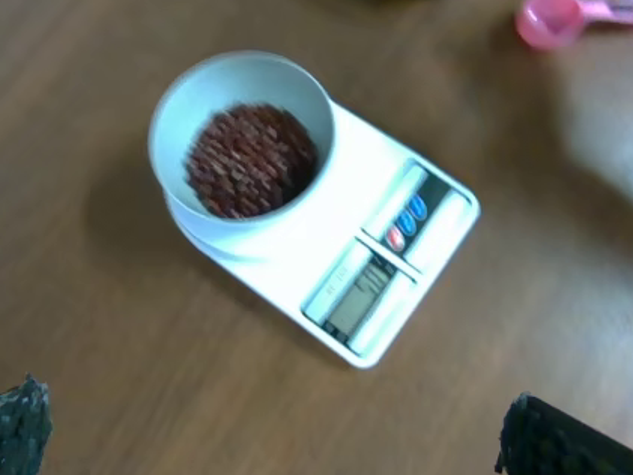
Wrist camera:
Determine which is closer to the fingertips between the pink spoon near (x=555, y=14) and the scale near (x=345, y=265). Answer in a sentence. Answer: Considering the pink spoon and the scale, the one nearest the gripper tips turns out to be the scale.
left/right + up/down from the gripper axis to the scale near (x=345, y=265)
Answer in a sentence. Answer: To center the scale near (x=345, y=265) on the tool axis, the gripper moves 0.044 m right and 0.094 m down.
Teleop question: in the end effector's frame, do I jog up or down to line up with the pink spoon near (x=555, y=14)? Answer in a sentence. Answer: To aim directly at the pink spoon near (x=555, y=14), the end effector must shift, in its own frame, up.
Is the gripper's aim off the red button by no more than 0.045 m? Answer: no
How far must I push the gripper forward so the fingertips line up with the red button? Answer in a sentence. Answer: For the fingertips to be even with the red button, the arm must advance 0.249 m.
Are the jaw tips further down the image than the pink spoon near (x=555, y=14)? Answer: Yes.
